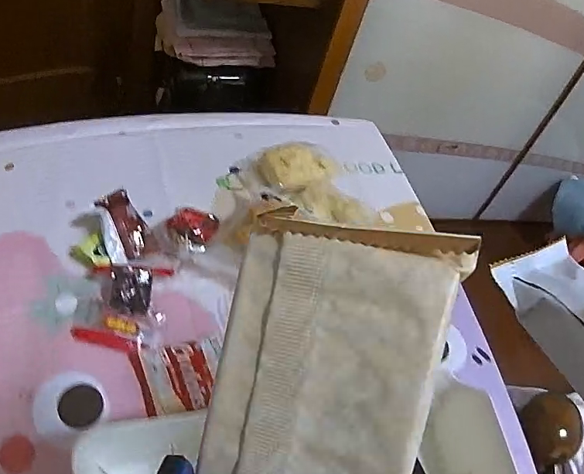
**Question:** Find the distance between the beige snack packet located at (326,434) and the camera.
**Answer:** The depth is 10 centimeters.

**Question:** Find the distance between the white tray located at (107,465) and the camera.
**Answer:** The depth is 30 centimeters.

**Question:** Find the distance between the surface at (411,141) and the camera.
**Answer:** The depth is 130 centimeters.

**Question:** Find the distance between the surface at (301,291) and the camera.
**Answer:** The depth is 11 centimeters.

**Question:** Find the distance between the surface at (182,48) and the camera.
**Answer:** The depth is 114 centimeters.

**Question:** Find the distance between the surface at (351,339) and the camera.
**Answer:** The depth is 10 centimeters.

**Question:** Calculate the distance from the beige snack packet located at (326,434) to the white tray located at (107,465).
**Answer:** Estimated: 28 centimeters.

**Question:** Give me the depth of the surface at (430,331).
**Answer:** Its depth is about 10 centimeters.

